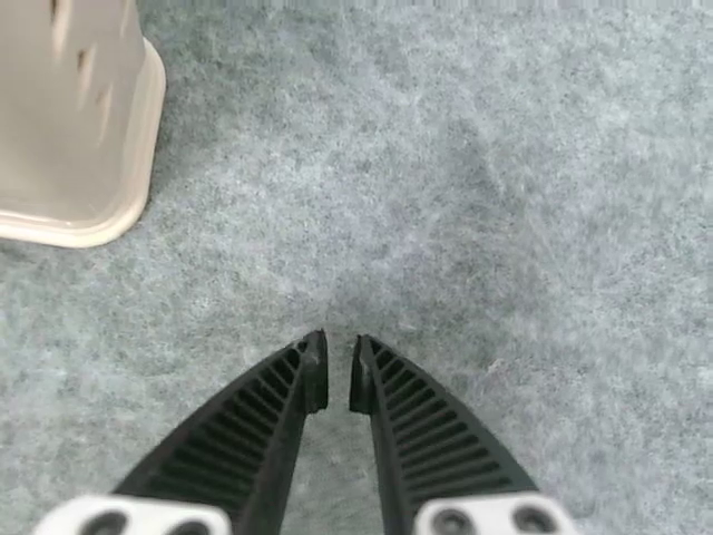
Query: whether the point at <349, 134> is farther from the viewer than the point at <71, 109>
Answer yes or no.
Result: Yes
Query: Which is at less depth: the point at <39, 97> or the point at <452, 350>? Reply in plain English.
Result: Between the point at <39, 97> and the point at <452, 350>, the one more in the foreground is the point at <39, 97>.
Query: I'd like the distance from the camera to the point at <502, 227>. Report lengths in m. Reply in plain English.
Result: The distance from the camera to the point at <502, 227> comes out to 0.178 metres.
